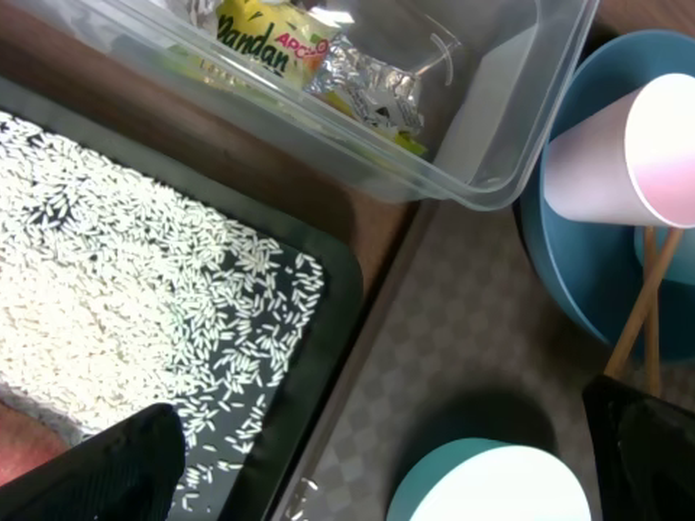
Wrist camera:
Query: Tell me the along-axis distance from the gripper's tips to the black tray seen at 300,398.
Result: 12.0 centimetres
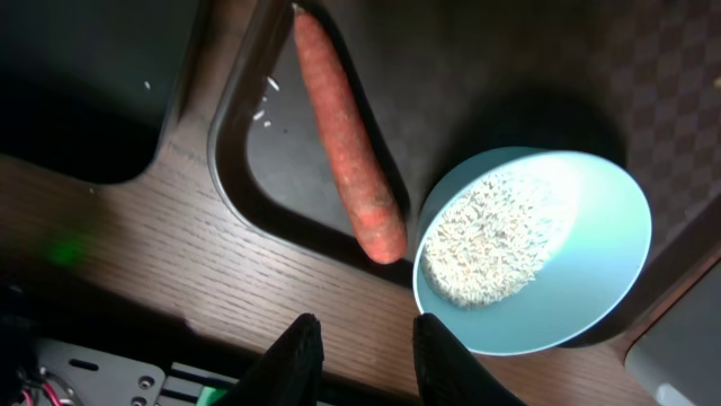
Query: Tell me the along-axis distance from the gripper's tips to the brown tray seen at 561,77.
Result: 12.8 centimetres
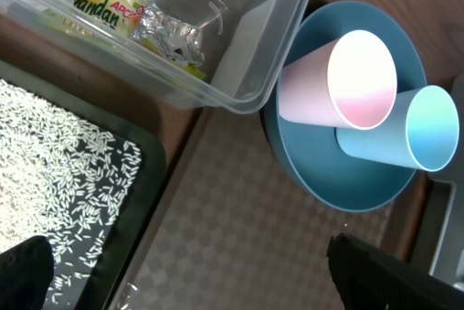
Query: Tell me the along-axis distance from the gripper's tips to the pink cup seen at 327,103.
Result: 15.2 centimetres
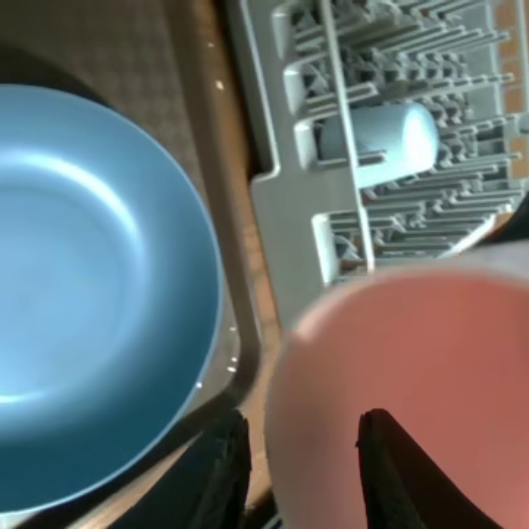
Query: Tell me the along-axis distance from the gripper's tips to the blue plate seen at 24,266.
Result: 16.4 centimetres
